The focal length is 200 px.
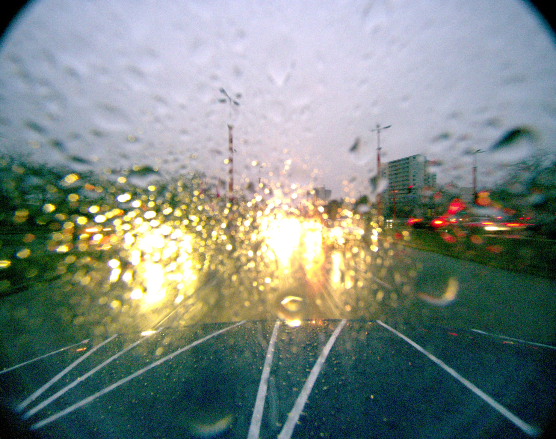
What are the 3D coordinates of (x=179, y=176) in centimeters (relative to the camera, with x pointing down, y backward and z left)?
(-817, -3524, 1795)

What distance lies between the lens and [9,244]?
1326 cm

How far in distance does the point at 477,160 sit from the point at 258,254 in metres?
38.4

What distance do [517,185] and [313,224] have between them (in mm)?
53867

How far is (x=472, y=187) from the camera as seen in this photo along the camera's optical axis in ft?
101

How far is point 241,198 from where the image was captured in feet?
243

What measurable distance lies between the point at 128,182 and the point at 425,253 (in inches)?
2210

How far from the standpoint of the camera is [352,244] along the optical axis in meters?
11.4

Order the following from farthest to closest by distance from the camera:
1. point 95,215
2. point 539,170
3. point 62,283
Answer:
point 95,215, point 539,170, point 62,283

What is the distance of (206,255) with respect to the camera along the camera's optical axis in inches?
374

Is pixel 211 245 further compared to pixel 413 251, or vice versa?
pixel 211 245

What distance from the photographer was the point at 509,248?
356 inches

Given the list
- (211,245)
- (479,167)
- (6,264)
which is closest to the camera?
(6,264)

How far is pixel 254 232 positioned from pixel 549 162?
204 ft

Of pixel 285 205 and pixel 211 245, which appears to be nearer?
pixel 211 245

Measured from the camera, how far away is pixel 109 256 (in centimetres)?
977

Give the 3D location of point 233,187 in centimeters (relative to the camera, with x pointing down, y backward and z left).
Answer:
(-301, -1739, 411)

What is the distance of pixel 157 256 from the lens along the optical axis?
363 inches

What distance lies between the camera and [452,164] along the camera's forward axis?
103 feet

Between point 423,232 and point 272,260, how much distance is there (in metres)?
16.8

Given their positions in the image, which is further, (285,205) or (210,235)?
(285,205)

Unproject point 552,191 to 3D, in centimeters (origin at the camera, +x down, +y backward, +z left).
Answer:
(-633, -4045, -5665)

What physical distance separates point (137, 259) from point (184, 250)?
1907mm
